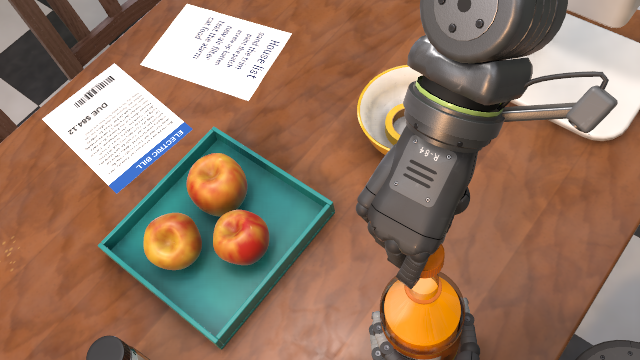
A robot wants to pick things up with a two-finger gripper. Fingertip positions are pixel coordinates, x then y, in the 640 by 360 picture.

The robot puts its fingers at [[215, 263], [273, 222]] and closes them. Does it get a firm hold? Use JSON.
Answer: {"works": true}

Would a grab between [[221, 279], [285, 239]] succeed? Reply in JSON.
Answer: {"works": false, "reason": "slips"}

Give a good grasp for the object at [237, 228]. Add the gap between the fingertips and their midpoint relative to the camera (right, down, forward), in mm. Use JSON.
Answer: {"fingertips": [[210, 259], [274, 222]], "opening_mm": 88, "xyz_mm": [-93, 73, 739]}

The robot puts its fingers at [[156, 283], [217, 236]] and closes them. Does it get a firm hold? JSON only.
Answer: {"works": false, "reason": "slips"}

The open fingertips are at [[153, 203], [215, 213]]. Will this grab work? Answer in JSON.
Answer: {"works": false, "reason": "misses"}

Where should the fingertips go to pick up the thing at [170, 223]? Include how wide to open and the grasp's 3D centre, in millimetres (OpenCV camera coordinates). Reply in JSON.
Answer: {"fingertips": [[143, 267], [203, 220]], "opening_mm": 90, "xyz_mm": [-177, 77, 743]}

